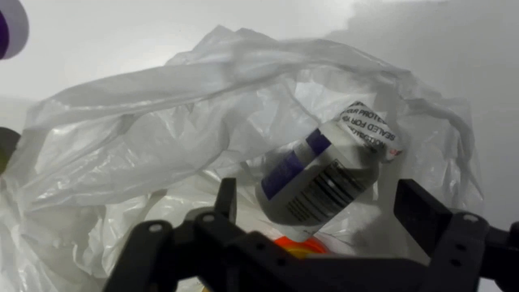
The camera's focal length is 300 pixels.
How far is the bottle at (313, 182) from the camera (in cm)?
15.8
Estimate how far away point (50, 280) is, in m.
0.19
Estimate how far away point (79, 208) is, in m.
0.20
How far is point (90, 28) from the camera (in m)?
0.20
